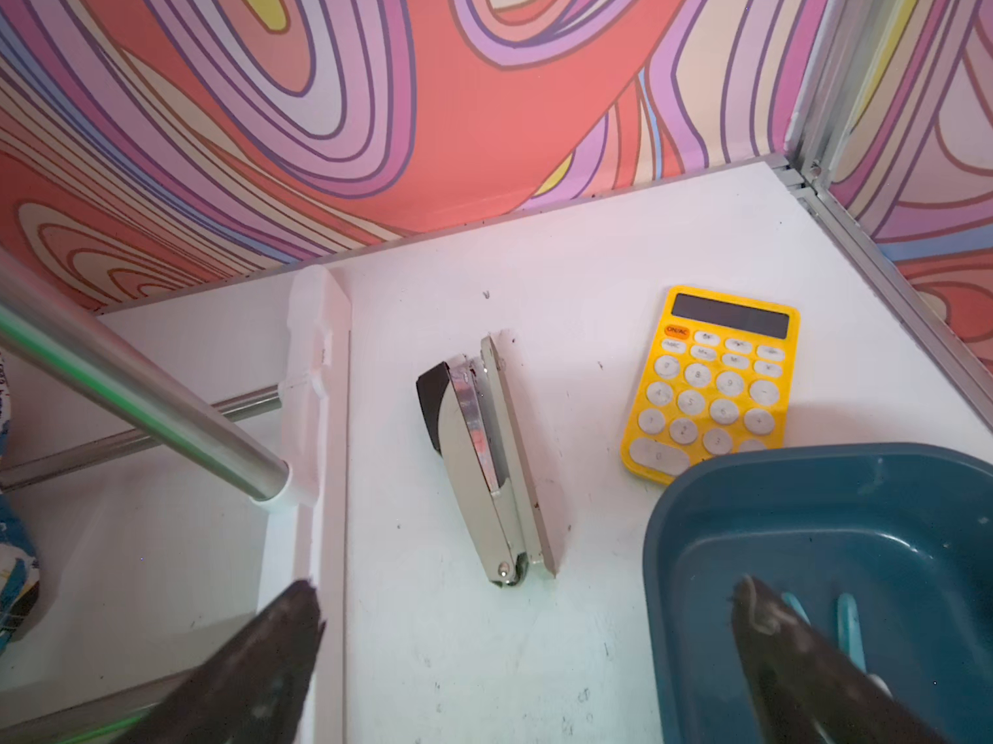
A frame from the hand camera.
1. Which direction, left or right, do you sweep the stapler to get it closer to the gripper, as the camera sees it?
right
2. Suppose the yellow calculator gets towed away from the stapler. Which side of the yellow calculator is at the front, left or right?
right
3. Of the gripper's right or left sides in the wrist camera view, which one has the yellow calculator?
right
